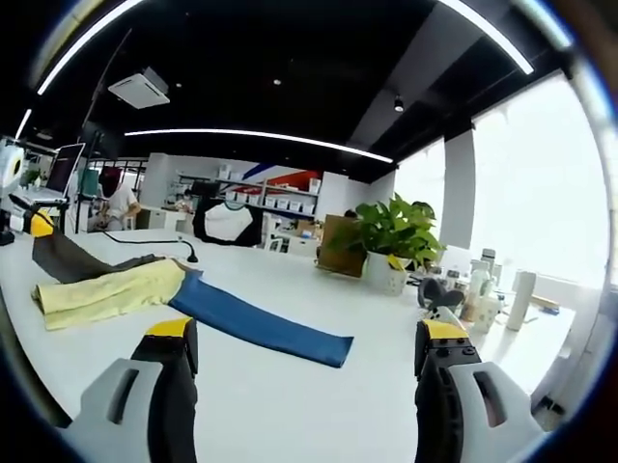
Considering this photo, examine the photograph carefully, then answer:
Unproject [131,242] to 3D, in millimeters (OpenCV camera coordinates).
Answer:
(-646, 44, 545)

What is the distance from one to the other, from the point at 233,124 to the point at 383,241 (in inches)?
179.15

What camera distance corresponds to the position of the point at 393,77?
167.9 centimetres

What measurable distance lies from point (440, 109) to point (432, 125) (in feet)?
1.54

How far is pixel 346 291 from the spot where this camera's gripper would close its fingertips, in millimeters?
514

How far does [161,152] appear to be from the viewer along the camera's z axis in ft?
16.76

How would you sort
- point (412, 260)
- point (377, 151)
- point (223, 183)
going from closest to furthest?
point (412, 260), point (377, 151), point (223, 183)

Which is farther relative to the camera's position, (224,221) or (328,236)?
(224,221)

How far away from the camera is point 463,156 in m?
1.94

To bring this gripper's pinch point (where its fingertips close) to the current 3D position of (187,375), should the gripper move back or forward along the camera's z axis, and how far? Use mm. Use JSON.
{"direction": "back", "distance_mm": 70}

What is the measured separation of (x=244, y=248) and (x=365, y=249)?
682 mm

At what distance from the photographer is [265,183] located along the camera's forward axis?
17.179ft

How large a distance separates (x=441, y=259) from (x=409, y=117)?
2741 millimetres

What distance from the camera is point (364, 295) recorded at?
59.4 centimetres

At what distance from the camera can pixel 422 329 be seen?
0.311 feet

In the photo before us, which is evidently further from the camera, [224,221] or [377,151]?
[377,151]

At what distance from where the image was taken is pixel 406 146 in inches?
134.08

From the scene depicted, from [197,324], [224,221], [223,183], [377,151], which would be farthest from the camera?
[223,183]

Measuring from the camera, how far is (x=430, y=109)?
2090mm

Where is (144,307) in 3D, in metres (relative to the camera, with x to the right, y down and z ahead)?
(-0.270, 0.127, 0.241)

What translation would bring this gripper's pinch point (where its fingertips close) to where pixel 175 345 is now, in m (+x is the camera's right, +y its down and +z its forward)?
(-0.069, -0.005, -0.063)

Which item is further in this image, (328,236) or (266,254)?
(266,254)

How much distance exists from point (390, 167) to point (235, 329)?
477.9cm

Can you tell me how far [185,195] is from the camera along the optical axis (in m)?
4.29

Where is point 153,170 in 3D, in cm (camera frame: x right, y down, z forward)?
(-501.5, -197.9, 503.8)

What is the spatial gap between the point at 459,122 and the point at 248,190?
5.01m

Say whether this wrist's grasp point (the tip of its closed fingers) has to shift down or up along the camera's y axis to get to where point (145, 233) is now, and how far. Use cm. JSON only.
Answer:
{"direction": "up", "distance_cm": 3.9}
